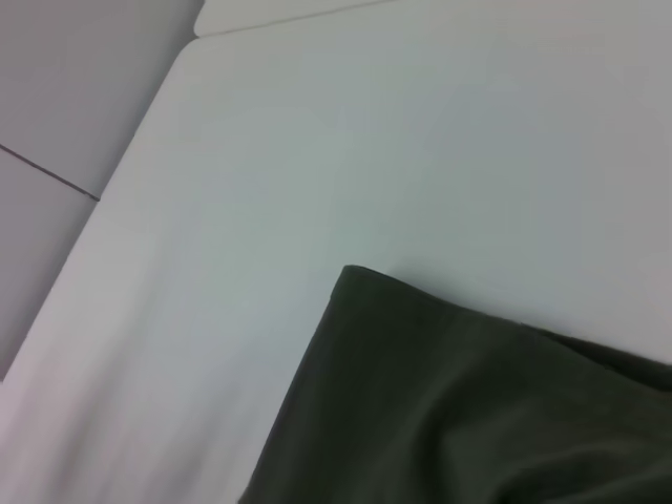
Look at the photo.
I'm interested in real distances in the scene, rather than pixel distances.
Input: Measure how far the spot at pixel (644,480) and the spot at pixel (637,324) are from each other. Reply in plain English.
Output: They're about 0.063 metres apart.
Input: Measure how far the spot at pixel (507,350) and the spot at pixel (265,268) are from each other. Reply in plain English.
Output: They're about 0.213 metres apart.
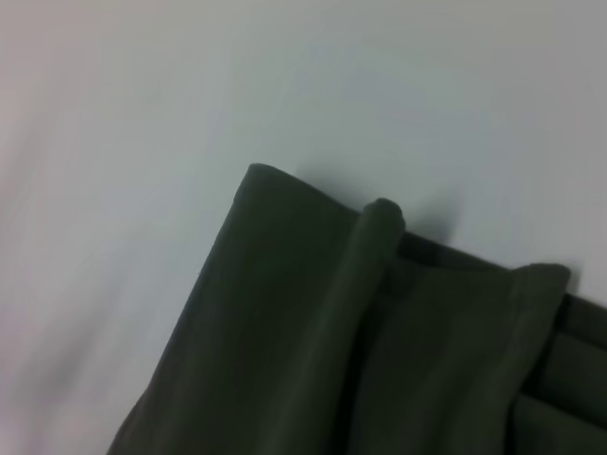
Input: Measure how far the spot at pixel (142,318) and the spot at pixel (31,42) are from each other. Reply in plain English.
Output: They're about 0.301 metres apart.
Input: Measure how far the spot at pixel (260,112) and the spot at pixel (564,277) are from each other. Reply in plain English.
Output: They're about 0.194 metres apart.
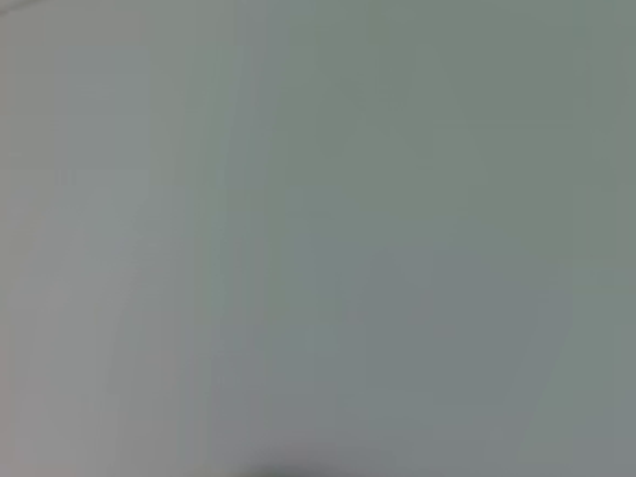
Input: Measure how far the spot at pixel (624,236) and the spot at pixel (388,323) are from each other. Reply in plain English.
Output: They're about 0.076 metres apart.
Input: Measure how far the spot at pixel (105,133) and the spot at pixel (173,347) are from each other. Reply in plain English.
Output: They're about 0.126 metres apart.
